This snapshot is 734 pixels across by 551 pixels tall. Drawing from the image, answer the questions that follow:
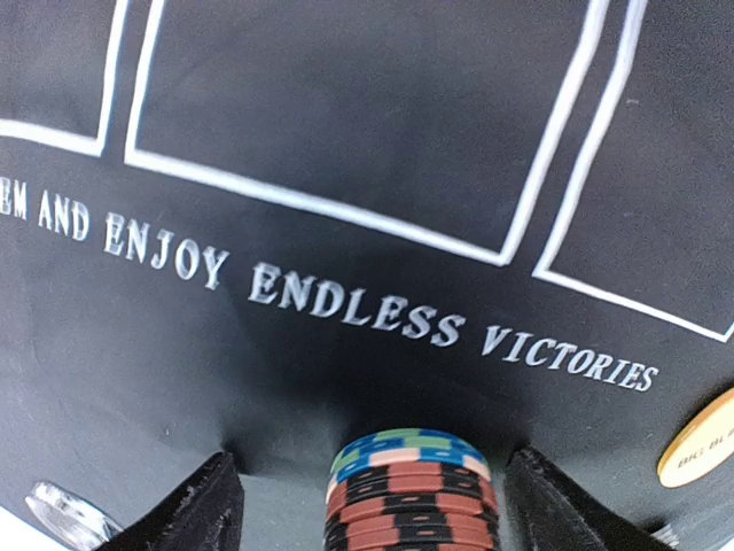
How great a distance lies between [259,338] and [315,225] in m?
0.03

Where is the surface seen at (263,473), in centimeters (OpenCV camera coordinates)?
(-2.9, 5.5, 9.5)

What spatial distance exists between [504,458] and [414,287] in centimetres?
5.8

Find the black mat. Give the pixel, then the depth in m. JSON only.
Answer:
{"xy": [344, 148], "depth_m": 0.059}

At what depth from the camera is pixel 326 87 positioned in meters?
0.06

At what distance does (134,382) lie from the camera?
0.08 meters

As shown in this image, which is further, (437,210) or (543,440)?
(543,440)

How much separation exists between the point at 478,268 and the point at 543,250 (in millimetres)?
12

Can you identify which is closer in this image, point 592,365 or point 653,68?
point 653,68

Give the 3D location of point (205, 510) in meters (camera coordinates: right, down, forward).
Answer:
(-0.037, 0.053, 0.072)

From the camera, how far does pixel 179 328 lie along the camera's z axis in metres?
0.07

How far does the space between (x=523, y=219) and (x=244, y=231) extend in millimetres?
48

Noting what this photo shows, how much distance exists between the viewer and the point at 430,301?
70 millimetres

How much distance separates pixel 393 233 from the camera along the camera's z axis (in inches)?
2.56

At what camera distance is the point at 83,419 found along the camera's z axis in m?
0.09

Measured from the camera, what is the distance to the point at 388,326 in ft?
0.24

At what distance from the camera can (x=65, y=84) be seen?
5.3cm
